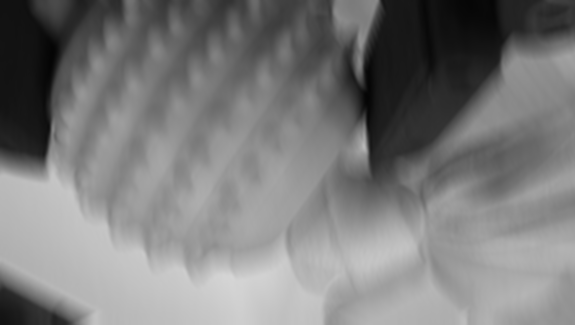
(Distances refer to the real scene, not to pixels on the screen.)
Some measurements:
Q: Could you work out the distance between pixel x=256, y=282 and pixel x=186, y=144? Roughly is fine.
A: 32 cm
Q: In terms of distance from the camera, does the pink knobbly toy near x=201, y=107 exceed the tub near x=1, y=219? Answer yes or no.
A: No
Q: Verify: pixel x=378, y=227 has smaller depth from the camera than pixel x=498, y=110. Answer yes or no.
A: Yes
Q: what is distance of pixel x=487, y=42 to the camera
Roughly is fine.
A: 7 cm
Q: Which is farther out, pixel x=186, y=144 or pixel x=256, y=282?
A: Pixel x=256, y=282
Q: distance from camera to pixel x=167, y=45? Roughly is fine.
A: 9 cm
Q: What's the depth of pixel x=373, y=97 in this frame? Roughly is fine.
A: 10 cm
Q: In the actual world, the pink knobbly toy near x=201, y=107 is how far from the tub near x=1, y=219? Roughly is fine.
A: 24 cm
